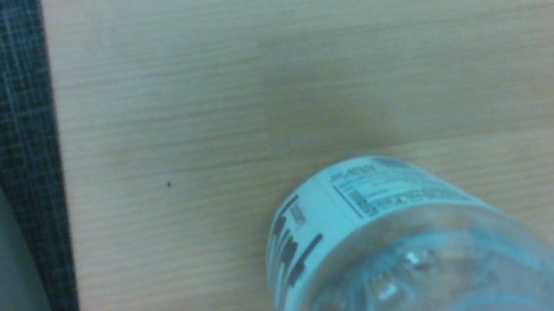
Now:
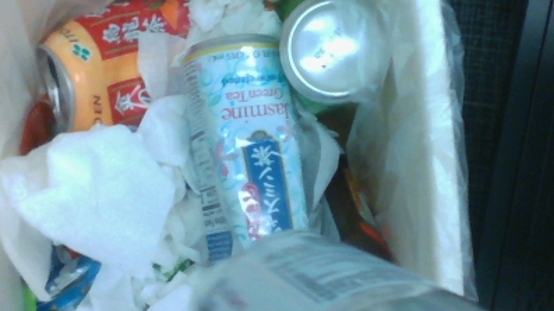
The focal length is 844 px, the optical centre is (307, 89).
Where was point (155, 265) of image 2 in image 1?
out of view
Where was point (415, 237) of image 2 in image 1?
out of view
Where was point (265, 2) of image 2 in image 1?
out of view
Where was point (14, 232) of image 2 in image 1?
out of view
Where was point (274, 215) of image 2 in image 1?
out of view
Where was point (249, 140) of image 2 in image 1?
out of view
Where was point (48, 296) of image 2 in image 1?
out of view
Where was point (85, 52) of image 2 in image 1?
out of view
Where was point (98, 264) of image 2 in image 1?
out of view
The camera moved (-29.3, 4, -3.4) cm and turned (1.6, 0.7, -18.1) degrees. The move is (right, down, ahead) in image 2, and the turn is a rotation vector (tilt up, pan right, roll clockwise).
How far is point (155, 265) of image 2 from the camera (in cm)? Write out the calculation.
In image 1: out of view, so can't triangulate
Estimated depth ≈ 51.7 cm
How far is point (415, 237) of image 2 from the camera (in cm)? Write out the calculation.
In image 1: out of view, so can't triangulate
Estimated depth ≈ 42.6 cm
